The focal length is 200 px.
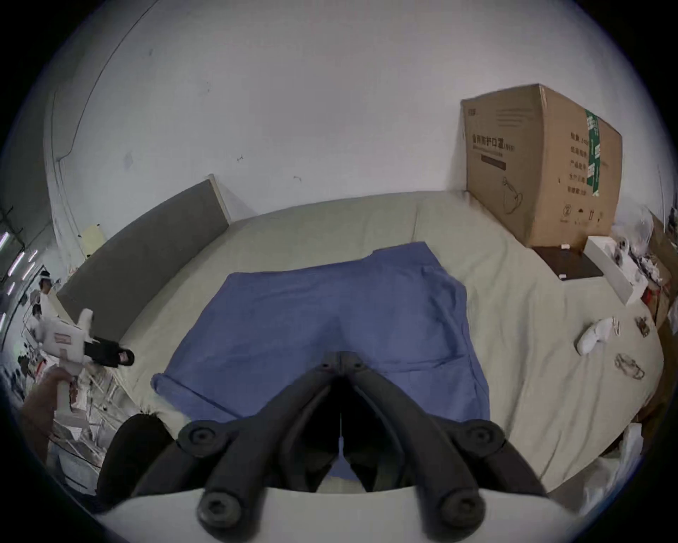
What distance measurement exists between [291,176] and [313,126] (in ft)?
1.02

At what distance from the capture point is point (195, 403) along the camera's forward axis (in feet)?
0.90

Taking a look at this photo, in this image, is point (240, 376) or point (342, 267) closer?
point (240, 376)

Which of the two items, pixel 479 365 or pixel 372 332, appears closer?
pixel 479 365

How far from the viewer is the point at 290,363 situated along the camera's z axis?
33.1cm

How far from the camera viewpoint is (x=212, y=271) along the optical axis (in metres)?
0.70

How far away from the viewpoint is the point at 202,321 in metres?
0.47

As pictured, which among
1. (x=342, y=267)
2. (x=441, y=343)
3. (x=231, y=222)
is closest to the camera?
(x=441, y=343)

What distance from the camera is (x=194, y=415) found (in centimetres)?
25.2

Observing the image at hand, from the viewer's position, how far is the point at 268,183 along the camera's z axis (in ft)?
3.54

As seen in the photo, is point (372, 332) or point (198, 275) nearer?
point (372, 332)

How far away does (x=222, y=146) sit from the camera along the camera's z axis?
947 millimetres

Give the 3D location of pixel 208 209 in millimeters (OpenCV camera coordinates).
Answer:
(-820, -393, 1053)

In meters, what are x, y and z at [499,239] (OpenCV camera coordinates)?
(0.494, -0.099, 0.485)

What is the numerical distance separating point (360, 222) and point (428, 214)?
0.878 feet

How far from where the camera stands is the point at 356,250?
0.59 metres

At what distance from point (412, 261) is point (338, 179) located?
2.417 ft

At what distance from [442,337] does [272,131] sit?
1181 millimetres

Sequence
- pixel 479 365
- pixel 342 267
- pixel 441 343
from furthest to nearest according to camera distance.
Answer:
pixel 342 267 → pixel 441 343 → pixel 479 365

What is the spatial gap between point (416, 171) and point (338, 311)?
34.61 inches

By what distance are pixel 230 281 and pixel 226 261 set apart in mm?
198

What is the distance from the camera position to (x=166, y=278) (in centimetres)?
75.6

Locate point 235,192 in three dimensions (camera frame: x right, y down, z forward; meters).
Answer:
(-0.681, -0.519, 1.141)
